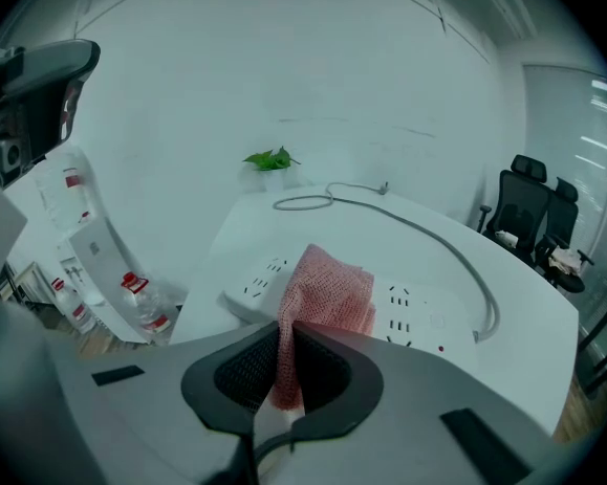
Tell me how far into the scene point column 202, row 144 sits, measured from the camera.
552 mm
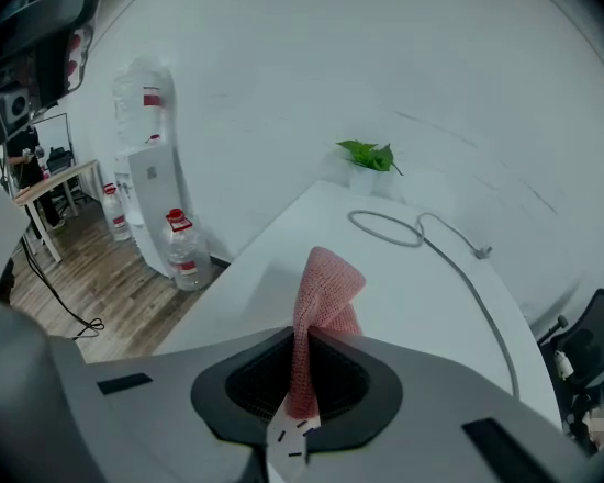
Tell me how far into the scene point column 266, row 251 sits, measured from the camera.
244 mm
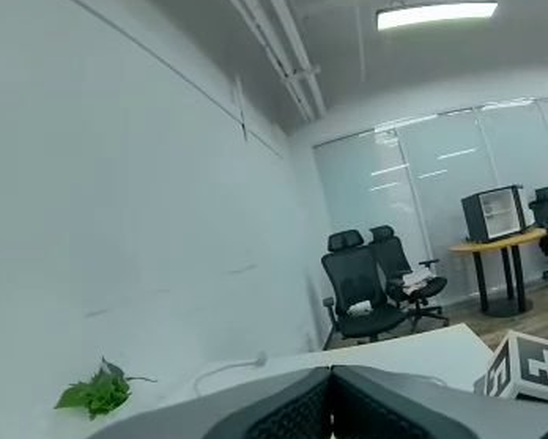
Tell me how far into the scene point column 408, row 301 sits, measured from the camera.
2062 mm
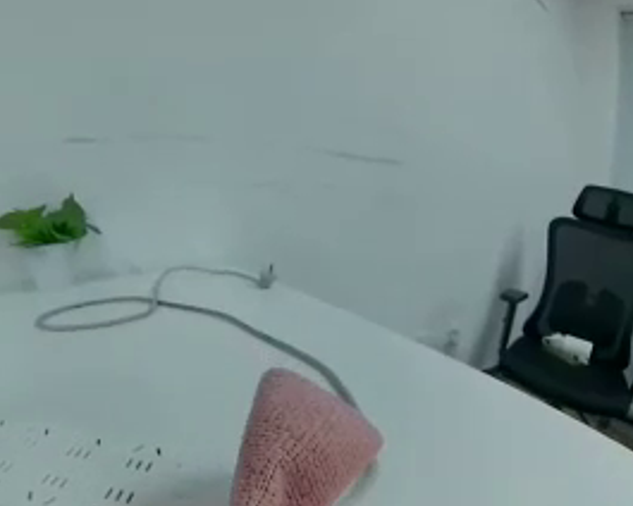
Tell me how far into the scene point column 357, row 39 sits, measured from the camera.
1108 mm
